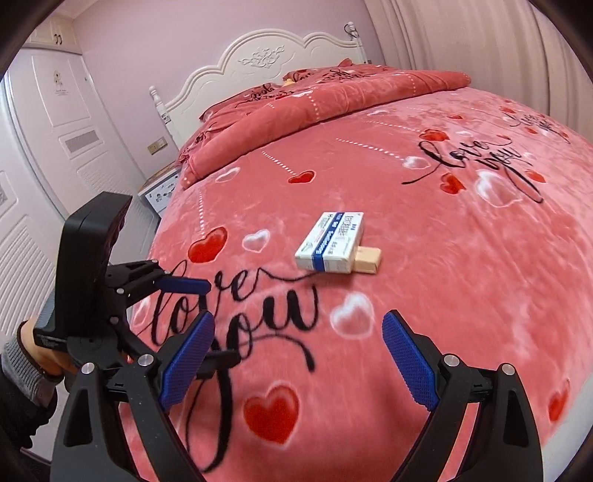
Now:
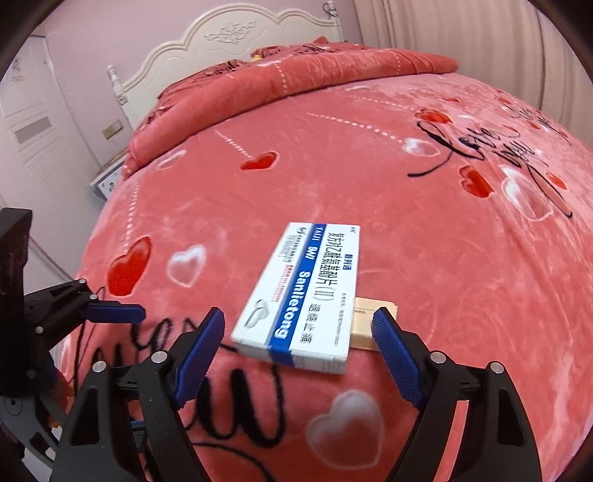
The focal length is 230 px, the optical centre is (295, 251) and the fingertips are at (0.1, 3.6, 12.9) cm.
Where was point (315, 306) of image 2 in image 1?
[335, 242]
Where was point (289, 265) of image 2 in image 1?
[323, 229]
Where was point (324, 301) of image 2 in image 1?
[339, 240]
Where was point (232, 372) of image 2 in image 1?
[288, 291]
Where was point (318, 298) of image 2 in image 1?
[337, 239]
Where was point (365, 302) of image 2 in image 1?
[363, 248]
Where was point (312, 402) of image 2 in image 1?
[334, 300]
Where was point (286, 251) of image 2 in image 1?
[321, 224]
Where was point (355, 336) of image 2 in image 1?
[356, 261]
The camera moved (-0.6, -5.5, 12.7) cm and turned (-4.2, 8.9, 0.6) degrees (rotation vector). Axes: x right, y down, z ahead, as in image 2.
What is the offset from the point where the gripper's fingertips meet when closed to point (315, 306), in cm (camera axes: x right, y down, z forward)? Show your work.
Match in image 1: (335, 242)
Lens distortion: small
With the camera's turn undone = (335, 242) rotated by (4.2, -8.9, -0.6) degrees = (299, 225)
Parallax in y = 225 - 306 = -81 px
Pixels from centre = 225 - 251 = -26 px
Depth = (focal length * move down - pixels from centre * move ahead) / parallax = (230 * (-5.5) - (-26) * 12.7) / (-81) = (-1265 - (-330.2)) / (-81) = -934.8 / (-81) = 11.5 cm
Right of the camera = (x - centre x) * depth / focal length = (315 - 295) * 11.5 / 230 = 1.0 cm
Down from the camera = (y - centre y) * depth / focal length = (306 - 251) * 11.5 / 230 = 2.8 cm
From the fingertips = (right, down, depth) - fingertips = (1.0, 2.8, 11.5) - (0.1, 3.6, 12.9) = (0.9, -0.8, -1.4) cm
Between the fingers? maybe
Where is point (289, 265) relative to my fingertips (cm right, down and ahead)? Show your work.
Match in image 1: (323, 229)
Lens distortion: small
With the camera's turn undone = (323, 229) rotated by (4.2, -8.9, -0.6) degrees = (287, 212)
Parallax in y = 212 - 265 = -53 px
Pixels from centre = 212 - 251 = -39 px
Depth = (focal length * move down - pixels from centre * move ahead) / parallax = (230 * (-5.5) - (-39) * 12.7) / (-53) = (-1265 - (-495.3)) / (-53) = -769.7 / (-53) = 14.5 cm
Right of the camera = (x - centre x) * depth / focal length = (289 - 295) * 14.5 / 230 = -0.4 cm
Down from the camera = (y - centre y) * depth / focal length = (265 - 251) * 14.5 / 230 = 0.9 cm
From the fingertips = (right, down, depth) - fingertips = (-0.4, 0.9, 14.5) - (0.1, 3.6, 12.9) = (-0.5, -2.7, 1.6) cm
Between the fingers? no
